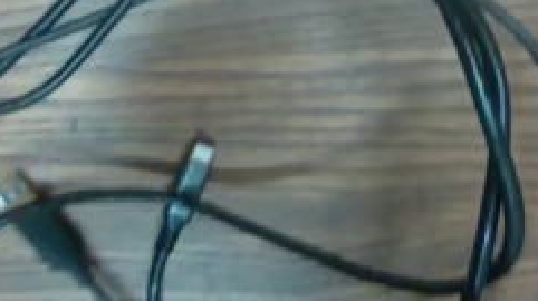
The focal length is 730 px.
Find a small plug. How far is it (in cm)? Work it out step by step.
Location: (45, 226)
Edge pixels: (8, 185), (90, 276)
Apparent size = √((90 − 8)² + (276 − 185)²) = 122 px
Actual size ≈ 4.6 cm
Depth = focal length × actual size ÷ apparent size = 730 × 4.6 ÷ 122 = 27.5 cm
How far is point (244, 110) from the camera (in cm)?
26.9
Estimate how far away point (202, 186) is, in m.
0.269
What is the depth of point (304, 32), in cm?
26.7
